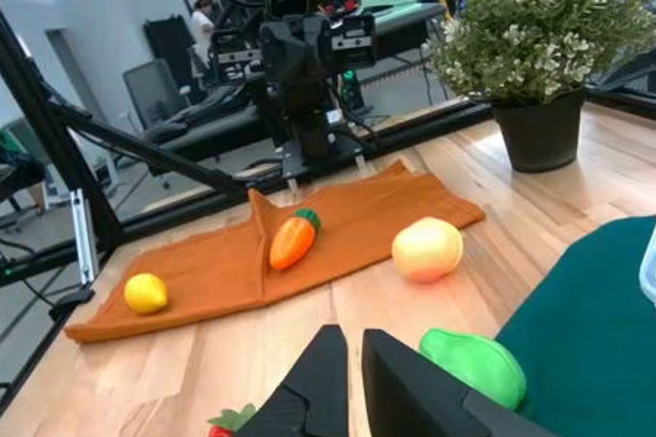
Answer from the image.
<question>If you swept your gaze across the photo from one side edge to the other, which edge, left or right, should you start from to reach the yellow lemon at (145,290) as late as possible?</question>
<answer>Right</answer>
<question>If you had to point to where the dark green cloth at (609,392) isn't, would you point left or right of centre?</question>
<answer>Left</answer>
<question>If a tag for the gripper must sit beside it facing the yellow lemon, should it go on the gripper's left or right side?</question>
<answer>Left</answer>
